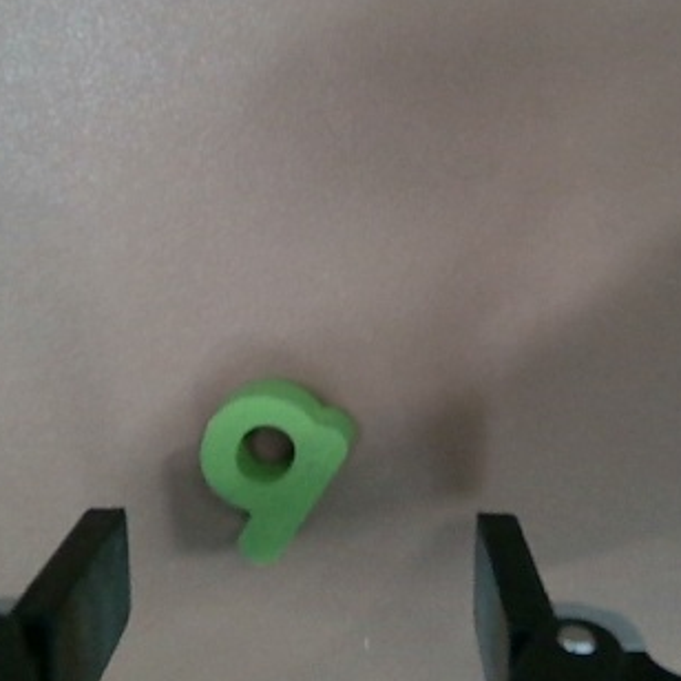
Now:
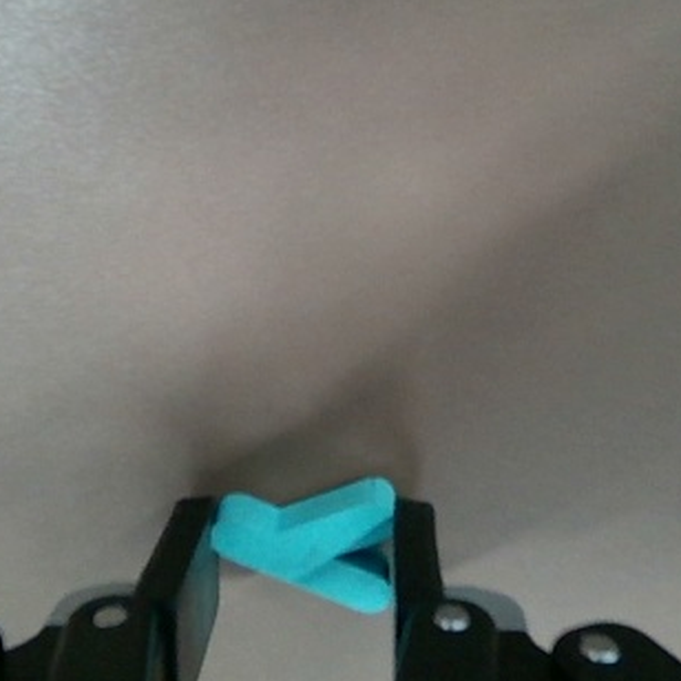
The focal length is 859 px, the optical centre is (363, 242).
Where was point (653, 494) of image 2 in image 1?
[327, 14]
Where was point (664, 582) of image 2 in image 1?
[365, 135]
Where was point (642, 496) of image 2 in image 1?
[314, 18]
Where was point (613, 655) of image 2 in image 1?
on the gripper
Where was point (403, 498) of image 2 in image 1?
on the gripper
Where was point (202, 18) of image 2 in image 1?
out of view
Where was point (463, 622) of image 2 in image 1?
on the gripper
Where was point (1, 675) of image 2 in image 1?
on the gripper
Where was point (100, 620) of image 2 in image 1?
on the gripper
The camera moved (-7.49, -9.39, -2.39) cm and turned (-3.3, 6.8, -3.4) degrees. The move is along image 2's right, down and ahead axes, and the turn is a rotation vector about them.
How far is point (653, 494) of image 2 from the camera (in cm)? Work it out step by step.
Same point in image 1: (327, 14)
Lens distortion: small
With the camera's turn undone = (327, 14) rotated by (3.3, -6.8, 3.4) degrees = (238, -48)
Parallax in y = -48 − 494 = -542 px
Pixels from centre = -48 − 242 = -290 px
Depth = (focal length × move down − pixels from centre × move ahead) / parallax = (859 × (-9.39) − (-290) × (-2.39)) / (-542) = (-8066.01 − 693.1) / (-542) = -8759.11 / (-542) = 16.2 cm
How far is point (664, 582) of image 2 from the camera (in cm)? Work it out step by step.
Same point in image 1: (365, 135)
Lens distortion: small
With the camera's turn undone = (365, 135) rotated by (3.3, -6.8, 3.4) degrees = (270, 81)
Parallax in y = 81 − 582 = -501 px
Pixels from centre = 81 − 242 = -161 px
Depth = (focal length × move down − pixels from centre × move ahead) / parallax = (859 × (-9.39) − (-161) × (-2.39)) / (-501) = (-8066.01 − 384.79) / (-501) = -8450.8 / (-501) = 16.9 cm
